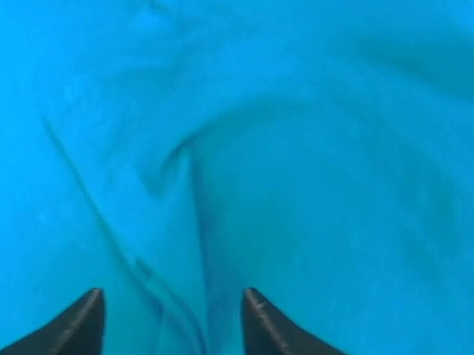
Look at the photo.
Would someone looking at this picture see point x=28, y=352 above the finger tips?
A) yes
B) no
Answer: B
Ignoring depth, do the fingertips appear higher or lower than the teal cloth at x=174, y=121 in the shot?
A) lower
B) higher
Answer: A
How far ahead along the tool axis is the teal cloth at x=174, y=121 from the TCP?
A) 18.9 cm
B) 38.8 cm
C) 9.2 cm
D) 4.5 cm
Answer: C
